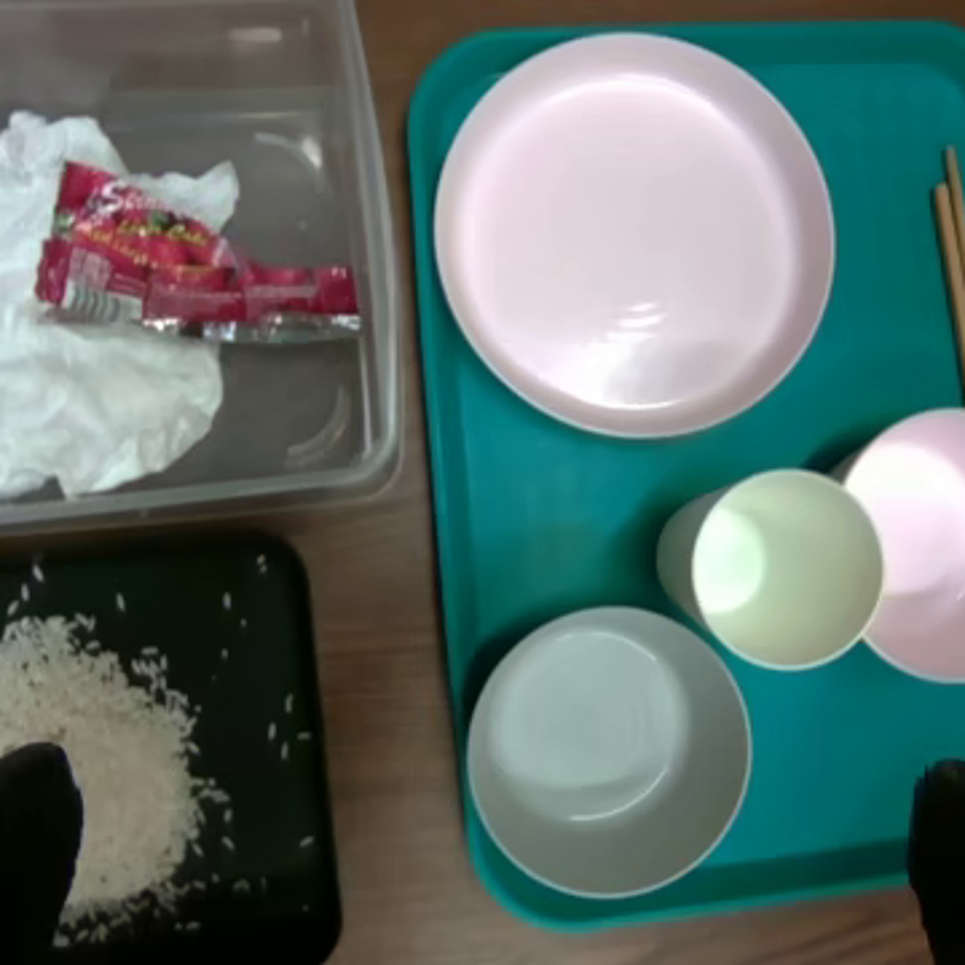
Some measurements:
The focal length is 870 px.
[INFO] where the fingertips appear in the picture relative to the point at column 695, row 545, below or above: below
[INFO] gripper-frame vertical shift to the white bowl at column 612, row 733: down 0.209 m
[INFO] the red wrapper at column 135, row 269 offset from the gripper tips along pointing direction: 0.293 m
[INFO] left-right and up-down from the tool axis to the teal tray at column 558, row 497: right 0.028 m, down 0.112 m
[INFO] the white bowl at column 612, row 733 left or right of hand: right
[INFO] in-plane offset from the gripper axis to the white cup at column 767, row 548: right 0.125 m, down 0.132 m
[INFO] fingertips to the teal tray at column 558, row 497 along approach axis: 0.293 m
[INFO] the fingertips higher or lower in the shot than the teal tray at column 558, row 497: lower
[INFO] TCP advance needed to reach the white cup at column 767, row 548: 0.280 m
